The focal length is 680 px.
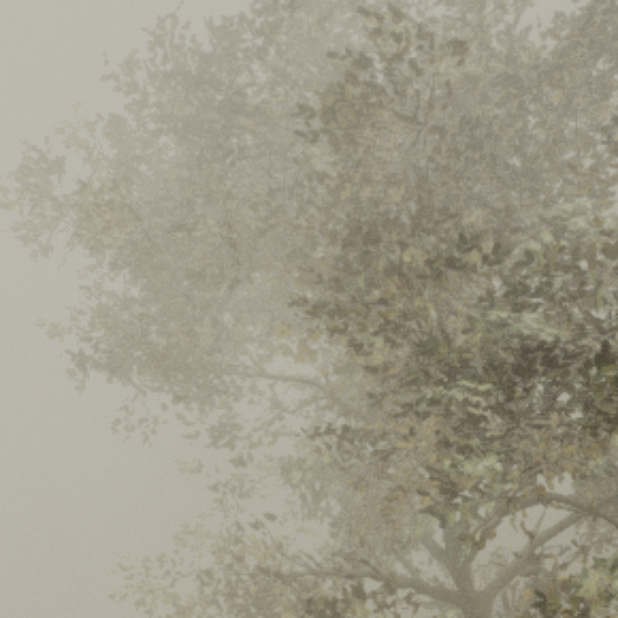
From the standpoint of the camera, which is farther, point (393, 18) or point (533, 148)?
point (533, 148)

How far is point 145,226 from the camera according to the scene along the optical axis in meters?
10.5

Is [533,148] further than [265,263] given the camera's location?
No

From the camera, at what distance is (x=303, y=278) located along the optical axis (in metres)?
9.60

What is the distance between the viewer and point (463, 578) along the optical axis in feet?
41.1

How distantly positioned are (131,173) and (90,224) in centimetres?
287

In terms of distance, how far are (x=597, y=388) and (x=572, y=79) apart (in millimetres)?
5888

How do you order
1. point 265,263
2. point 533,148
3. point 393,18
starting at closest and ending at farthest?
1. point 393,18
2. point 533,148
3. point 265,263

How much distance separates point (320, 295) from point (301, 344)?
8.82 feet

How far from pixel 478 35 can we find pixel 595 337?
18.4ft

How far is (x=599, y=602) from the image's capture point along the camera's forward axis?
7709 millimetres

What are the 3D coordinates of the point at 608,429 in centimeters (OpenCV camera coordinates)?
(287, 119, 710)

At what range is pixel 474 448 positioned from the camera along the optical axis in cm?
815

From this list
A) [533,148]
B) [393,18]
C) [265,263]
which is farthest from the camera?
[265,263]

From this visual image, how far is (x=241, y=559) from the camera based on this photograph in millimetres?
13035

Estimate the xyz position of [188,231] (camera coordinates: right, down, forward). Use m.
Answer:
(-1.96, -1.23, 10.63)

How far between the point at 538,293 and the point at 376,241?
180 cm

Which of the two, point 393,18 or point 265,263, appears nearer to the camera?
point 393,18

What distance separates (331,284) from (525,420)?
3.02 metres

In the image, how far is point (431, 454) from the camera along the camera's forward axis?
298 inches
